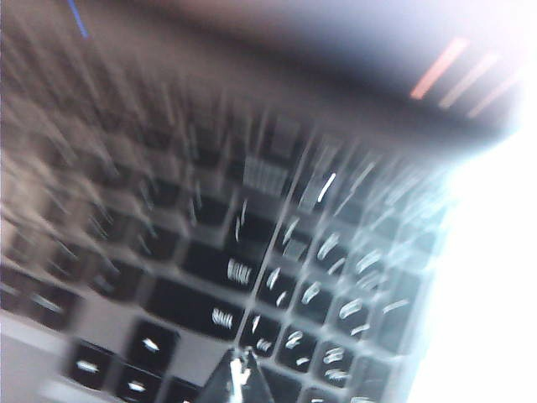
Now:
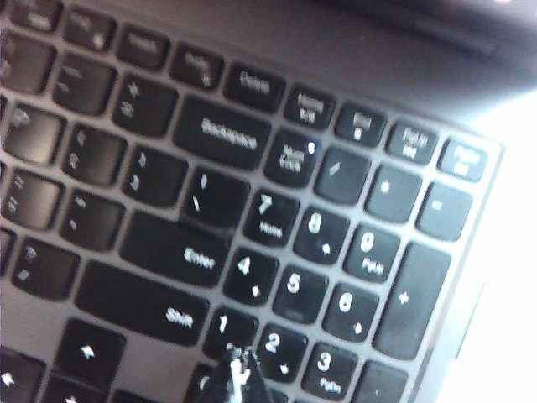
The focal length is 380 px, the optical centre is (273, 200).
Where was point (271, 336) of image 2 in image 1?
[289, 336]
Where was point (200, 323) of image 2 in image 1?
[237, 325]
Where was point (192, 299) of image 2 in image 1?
[231, 307]
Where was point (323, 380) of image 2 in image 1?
[328, 371]
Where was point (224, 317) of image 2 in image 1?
[254, 321]
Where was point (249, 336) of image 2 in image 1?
[274, 336]
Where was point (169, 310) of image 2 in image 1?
[214, 315]
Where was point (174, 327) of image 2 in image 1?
[218, 328]
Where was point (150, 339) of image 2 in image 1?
[199, 337]
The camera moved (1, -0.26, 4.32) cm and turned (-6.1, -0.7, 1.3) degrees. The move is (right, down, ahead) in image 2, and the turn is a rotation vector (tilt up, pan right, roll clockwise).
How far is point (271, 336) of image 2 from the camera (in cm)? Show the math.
Same point in image 1: (289, 336)
Lens distortion: small
Without the rotation = (289, 336) rotated by (6.1, 0.7, -1.3) degrees = (296, 292)
Shift in y = 292 − 336 = -44 px
Pixels from centre = 292 − 200 = 92 px
Depth = (focal length × move down − pixels from centre × move ahead) ÷ shift = (380 × (-0.26) − 92 × 4.32) ÷ (-44) = (-98.8 − 397.44) ÷ (-44) = -496.24 ÷ (-44) = 11.3 cm
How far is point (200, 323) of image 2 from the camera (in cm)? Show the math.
Same point in image 1: (237, 325)
Lens distortion: small
Without the rotation = (237, 325) rotated by (6.1, 0.7, -1.3) degrees = (245, 282)
Shift in x = 245 − 200 = 45 px
Pixels from centre = 245 − 273 = -28 px
Depth = (focal length × move right − pixels from centre × move ahead) ÷ shift = (380 × 1 − (-28) × 4.32) ÷ 45 = (380 − (-120.96)) ÷ 45 = 500.96 ÷ 45 = 11.1 cm
